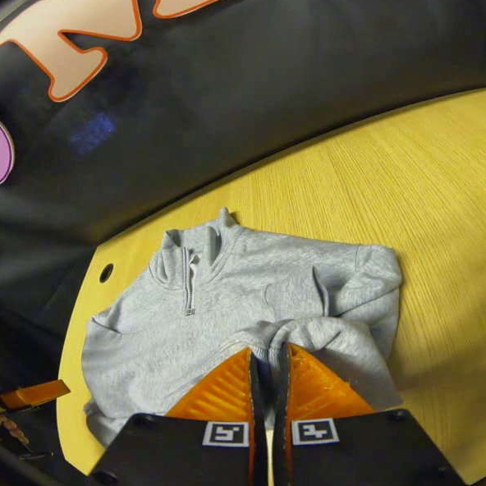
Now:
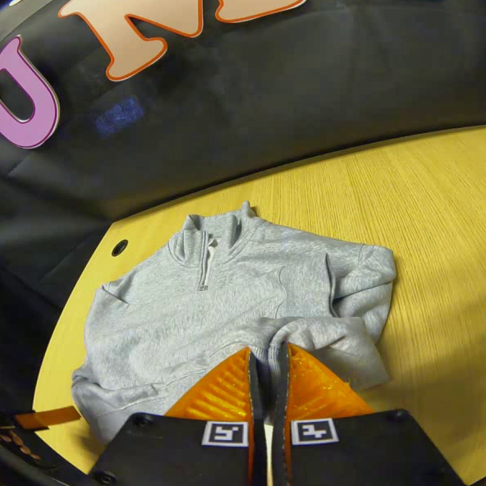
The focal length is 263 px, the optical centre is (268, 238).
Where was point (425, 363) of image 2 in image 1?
[447, 374]
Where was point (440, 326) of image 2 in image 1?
[459, 330]
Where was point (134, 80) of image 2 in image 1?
[79, 96]
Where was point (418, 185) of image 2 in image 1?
[410, 165]
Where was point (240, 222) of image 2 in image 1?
[219, 233]
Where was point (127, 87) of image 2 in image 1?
[75, 105]
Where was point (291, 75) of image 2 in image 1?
[247, 63]
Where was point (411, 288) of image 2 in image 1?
[420, 288]
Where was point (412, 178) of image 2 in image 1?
[402, 158]
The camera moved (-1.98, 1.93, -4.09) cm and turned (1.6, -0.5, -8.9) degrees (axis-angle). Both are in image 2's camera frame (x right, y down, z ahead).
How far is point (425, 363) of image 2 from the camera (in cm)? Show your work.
Same point in image 1: (447, 374)
Lens distortion: too large to triangulate
Depth by eye ≈ 18.3 cm
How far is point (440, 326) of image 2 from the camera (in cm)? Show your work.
Same point in image 1: (459, 330)
Lens distortion: too large to triangulate
Depth by eye ≈ 20.2 cm
